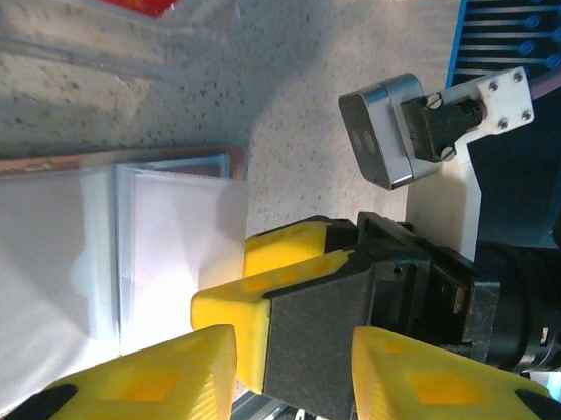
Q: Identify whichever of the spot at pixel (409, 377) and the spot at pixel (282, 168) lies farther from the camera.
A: the spot at pixel (282, 168)
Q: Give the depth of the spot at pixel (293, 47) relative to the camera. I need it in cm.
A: 26.7 cm
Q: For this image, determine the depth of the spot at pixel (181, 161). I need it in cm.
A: 20.5 cm
